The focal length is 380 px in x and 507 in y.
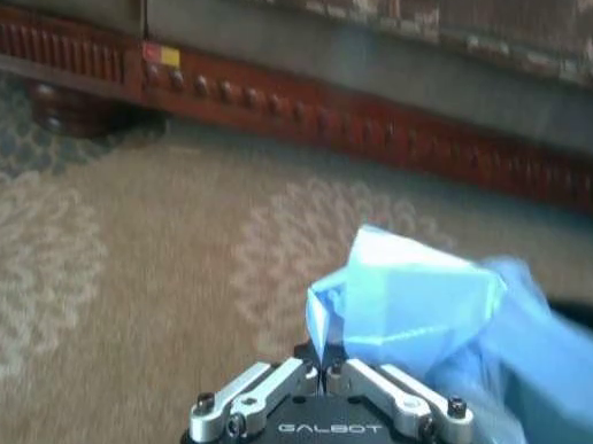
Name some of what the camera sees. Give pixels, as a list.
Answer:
- garbage bag (421, 306)

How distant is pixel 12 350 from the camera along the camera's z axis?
0.390m

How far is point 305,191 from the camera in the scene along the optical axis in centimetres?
69.0

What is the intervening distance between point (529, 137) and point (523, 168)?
4.1 centimetres

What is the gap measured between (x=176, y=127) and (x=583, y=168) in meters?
0.755

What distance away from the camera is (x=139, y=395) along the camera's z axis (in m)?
0.388

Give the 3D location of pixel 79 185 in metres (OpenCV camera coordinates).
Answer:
(-0.333, -0.043, 0.576)

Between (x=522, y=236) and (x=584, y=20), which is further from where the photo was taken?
(x=522, y=236)

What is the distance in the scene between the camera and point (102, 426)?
0.361 metres

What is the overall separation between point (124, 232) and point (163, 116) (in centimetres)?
27.9

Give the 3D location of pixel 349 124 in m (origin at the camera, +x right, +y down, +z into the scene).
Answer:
(0.089, -0.121, 0.619)

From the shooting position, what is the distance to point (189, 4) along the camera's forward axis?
0.551 m

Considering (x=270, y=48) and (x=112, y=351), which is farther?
(x=270, y=48)

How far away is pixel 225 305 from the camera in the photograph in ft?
1.585

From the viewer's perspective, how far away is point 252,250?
1.832 feet

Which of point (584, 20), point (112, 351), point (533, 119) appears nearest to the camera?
point (112, 351)

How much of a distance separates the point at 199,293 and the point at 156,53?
0.947 ft

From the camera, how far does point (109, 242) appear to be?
51.4cm
